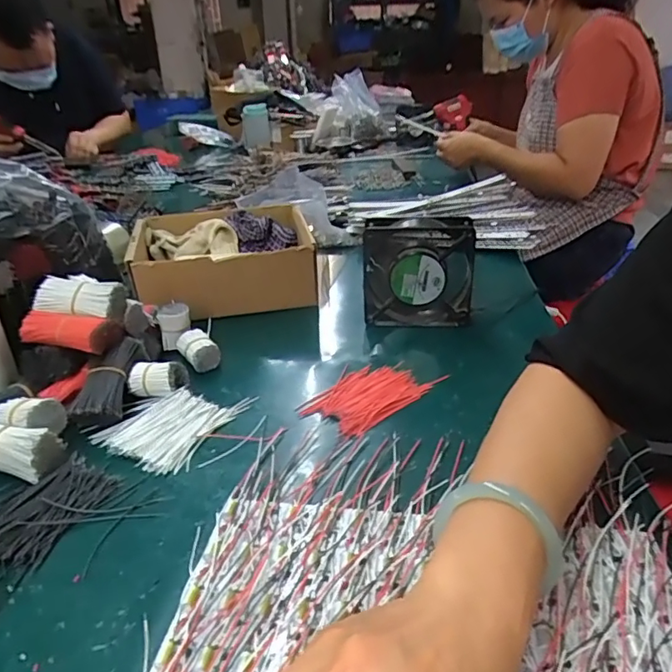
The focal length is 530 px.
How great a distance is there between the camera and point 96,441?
452mm

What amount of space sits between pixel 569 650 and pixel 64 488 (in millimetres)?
351

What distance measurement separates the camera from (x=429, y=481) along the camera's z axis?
392 millimetres

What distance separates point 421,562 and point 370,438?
0.13 m

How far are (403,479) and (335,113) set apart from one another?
5.034 feet

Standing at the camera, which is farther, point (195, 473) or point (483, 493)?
point (195, 473)

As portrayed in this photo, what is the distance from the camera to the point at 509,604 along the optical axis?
24.4 centimetres

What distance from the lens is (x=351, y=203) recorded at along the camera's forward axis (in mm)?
973

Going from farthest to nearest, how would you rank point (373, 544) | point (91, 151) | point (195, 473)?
point (91, 151), point (195, 473), point (373, 544)

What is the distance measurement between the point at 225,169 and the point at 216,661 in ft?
3.49

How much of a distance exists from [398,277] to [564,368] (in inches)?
9.92

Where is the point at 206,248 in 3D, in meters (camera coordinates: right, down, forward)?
(-0.175, -0.118, 0.714)

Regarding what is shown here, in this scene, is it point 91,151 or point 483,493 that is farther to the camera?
point 91,151

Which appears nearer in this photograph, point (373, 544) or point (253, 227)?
point (373, 544)

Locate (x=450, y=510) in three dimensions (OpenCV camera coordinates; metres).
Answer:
(0.065, 0.099, 0.300)

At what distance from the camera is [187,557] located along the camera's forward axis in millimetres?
347

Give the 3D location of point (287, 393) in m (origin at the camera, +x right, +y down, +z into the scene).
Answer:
(-0.047, 0.055, 0.512)

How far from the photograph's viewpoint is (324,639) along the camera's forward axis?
0.713ft

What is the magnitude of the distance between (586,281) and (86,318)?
3.724 feet

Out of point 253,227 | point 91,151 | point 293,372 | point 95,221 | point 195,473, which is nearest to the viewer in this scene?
point 195,473

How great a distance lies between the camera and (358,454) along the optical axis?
426 millimetres

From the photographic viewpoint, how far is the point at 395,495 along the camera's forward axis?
381 millimetres

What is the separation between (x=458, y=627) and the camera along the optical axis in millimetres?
224
